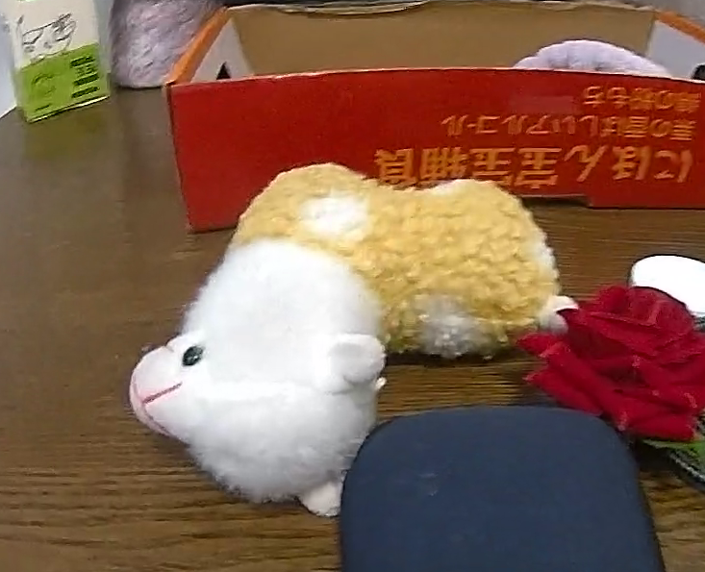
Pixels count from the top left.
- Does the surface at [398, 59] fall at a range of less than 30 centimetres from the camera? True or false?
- False.
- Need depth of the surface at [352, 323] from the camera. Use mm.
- That's 182 millimetres.
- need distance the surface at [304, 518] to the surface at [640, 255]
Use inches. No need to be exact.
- That's roughly 8 inches.
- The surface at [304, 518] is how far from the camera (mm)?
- Around 181 millimetres.
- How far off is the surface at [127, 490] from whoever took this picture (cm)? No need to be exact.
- 19 centimetres from the camera.
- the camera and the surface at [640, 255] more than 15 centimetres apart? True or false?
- True.
